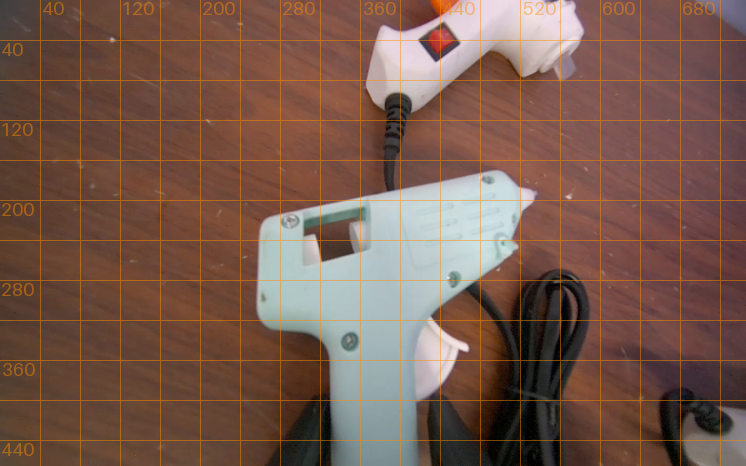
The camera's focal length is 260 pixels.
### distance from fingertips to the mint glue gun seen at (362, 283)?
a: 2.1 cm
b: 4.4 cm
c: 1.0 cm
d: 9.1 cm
b: 4.4 cm

